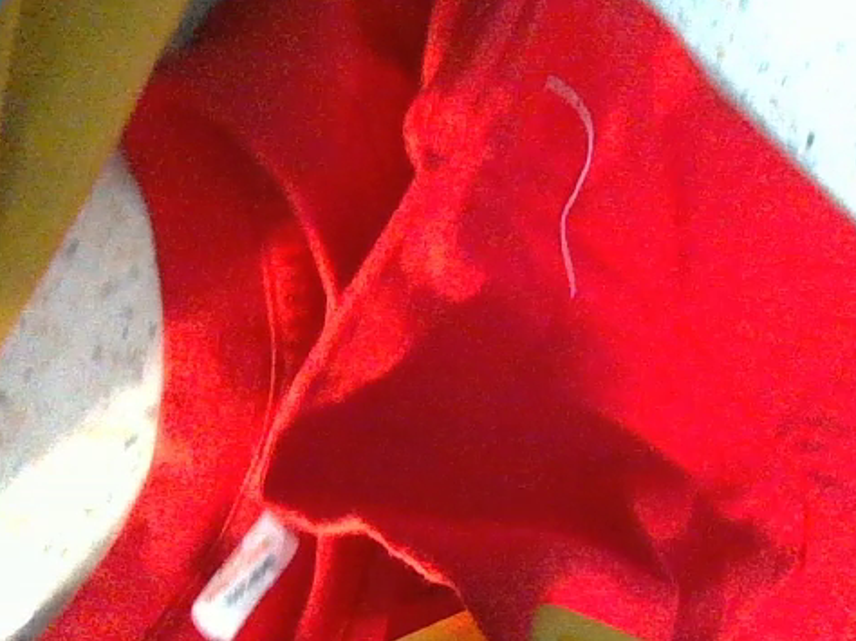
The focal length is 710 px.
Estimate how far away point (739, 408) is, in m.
0.22
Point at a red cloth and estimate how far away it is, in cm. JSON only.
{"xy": [746, 452], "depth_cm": 22.3}
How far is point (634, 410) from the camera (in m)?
0.20
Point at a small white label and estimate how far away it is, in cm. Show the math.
Position in the image: (255, 564)
Endpoints: (204, 634), (282, 526)
Apparent span = √((282 - 204)² + (634 - 526)²) = 133 px
True span ≈ 2.7 cm
Distance from the camera = focal length × true span / apparent span = 710 × 2.7 / 133 = 14.4 cm
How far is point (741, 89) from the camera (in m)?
0.19
